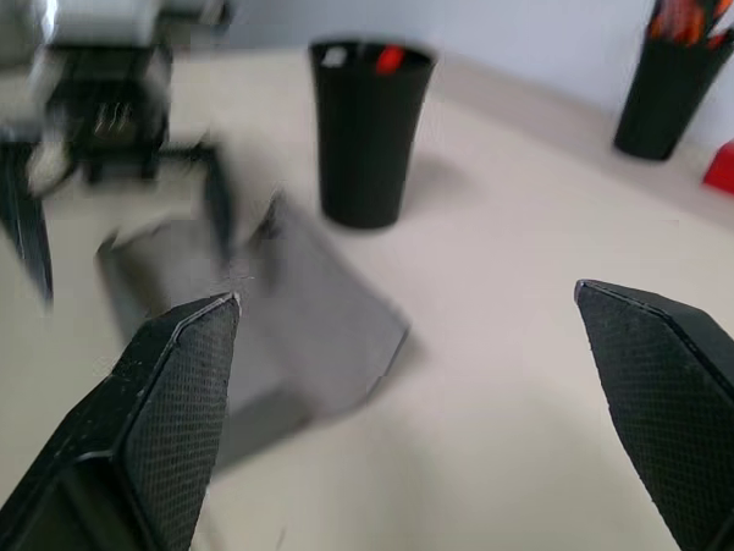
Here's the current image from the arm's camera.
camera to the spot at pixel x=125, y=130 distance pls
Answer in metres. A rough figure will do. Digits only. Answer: 0.24
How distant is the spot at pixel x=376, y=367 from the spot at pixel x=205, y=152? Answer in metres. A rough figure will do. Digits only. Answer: 0.15
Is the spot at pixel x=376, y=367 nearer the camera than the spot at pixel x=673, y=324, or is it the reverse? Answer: spot at pixel x=673, y=324
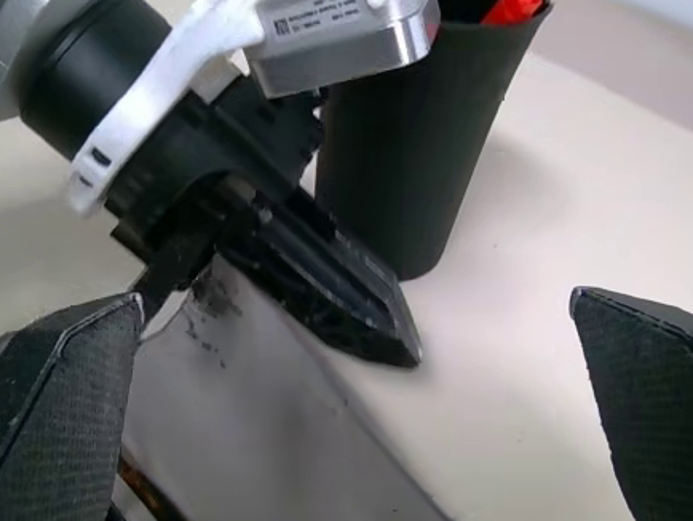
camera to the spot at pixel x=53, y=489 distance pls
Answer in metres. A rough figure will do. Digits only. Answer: 0.06
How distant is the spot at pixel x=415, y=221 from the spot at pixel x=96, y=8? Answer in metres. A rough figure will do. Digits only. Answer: 0.14
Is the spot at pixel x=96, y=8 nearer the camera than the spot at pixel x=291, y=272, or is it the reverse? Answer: spot at pixel x=96, y=8
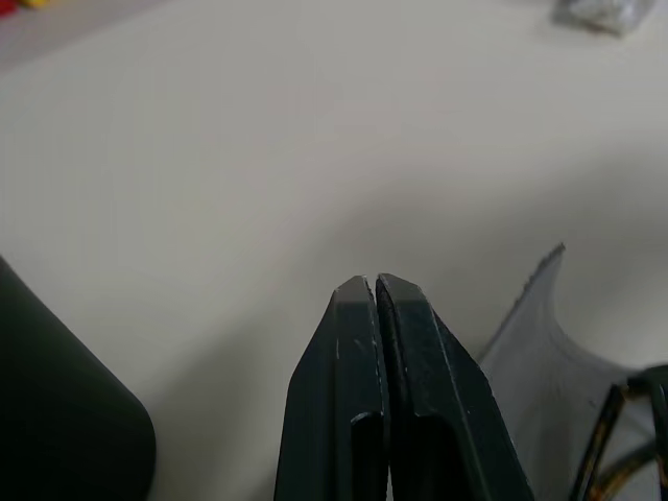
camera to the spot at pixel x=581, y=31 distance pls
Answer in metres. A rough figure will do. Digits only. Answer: 0.30
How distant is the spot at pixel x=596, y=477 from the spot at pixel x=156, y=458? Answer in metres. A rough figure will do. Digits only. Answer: 0.14
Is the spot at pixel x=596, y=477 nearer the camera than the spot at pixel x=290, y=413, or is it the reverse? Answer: spot at pixel x=290, y=413
